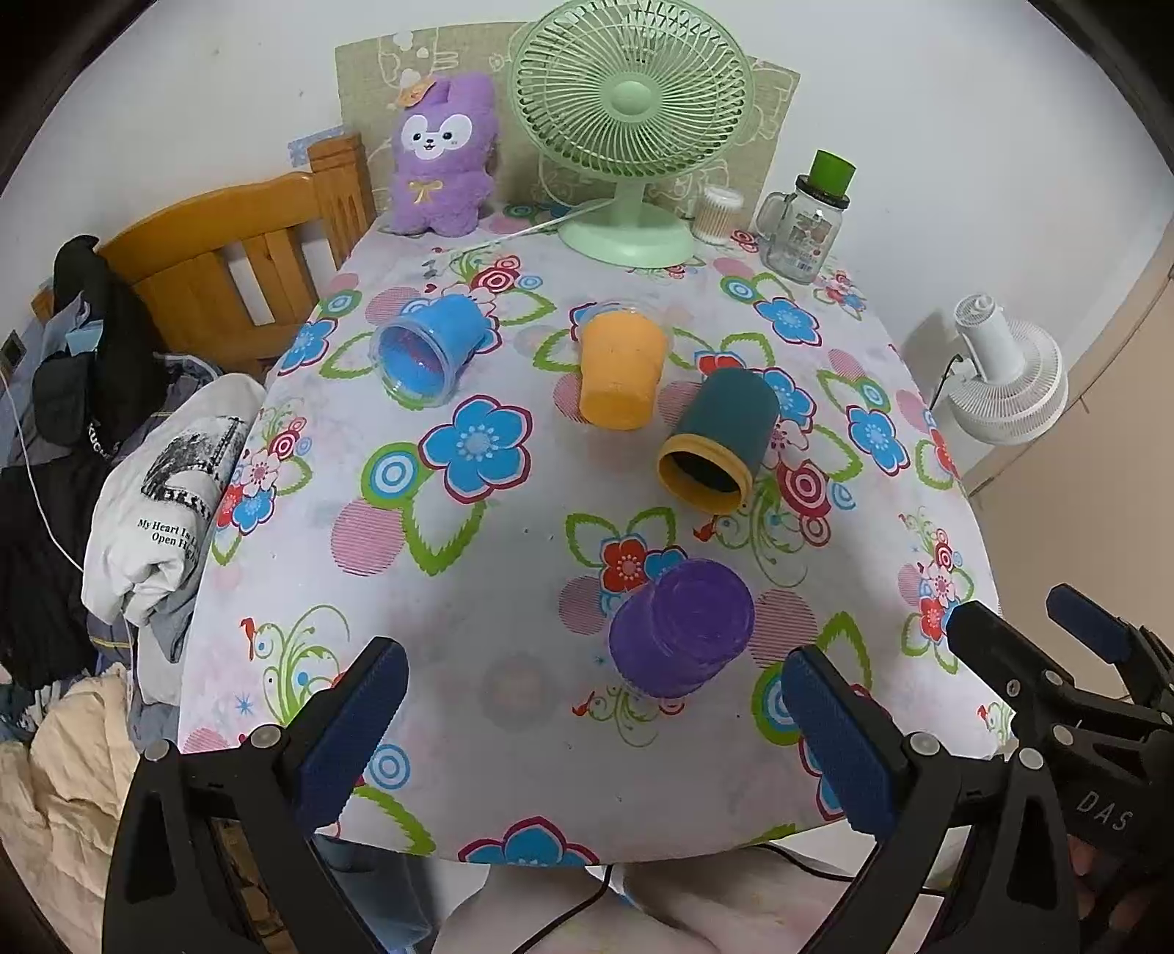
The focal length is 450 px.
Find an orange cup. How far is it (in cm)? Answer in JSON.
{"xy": [621, 377], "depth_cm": 30.6}
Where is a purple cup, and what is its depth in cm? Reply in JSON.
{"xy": [681, 628], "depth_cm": 20.0}
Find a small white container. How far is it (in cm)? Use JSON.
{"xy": [715, 213], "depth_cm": 48.5}
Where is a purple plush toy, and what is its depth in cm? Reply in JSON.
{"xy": [440, 169], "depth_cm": 39.6}
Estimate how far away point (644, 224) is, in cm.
48.4
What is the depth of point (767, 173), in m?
0.483
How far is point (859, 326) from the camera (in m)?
0.481
